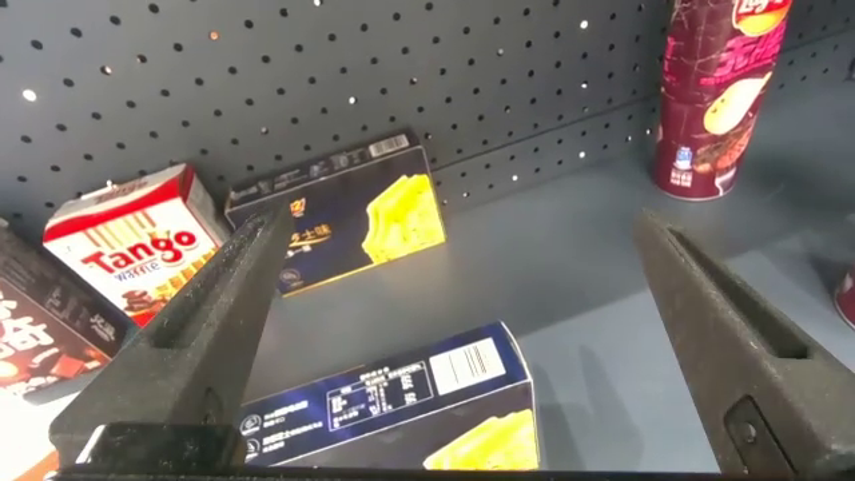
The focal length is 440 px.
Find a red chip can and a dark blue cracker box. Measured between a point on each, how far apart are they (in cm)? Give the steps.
Red chip can: at (726, 35), depth ≈ 28.0 cm
Dark blue cracker box: at (429, 409), depth ≈ 17.7 cm
Gap in the image plane ≈ 27.5 cm
Depth gap = 28.0 - 17.7 = 10.3 cm
Straight-line distance = sqrt(gap in the image plane^2 + depth gap^2) = sqrt(27.5^2 + 10.3^2) = 29.4 cm
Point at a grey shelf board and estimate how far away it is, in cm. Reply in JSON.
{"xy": [536, 267], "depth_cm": 35.4}
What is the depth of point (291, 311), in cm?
37.0
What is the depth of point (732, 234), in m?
0.343
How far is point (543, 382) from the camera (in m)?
0.284
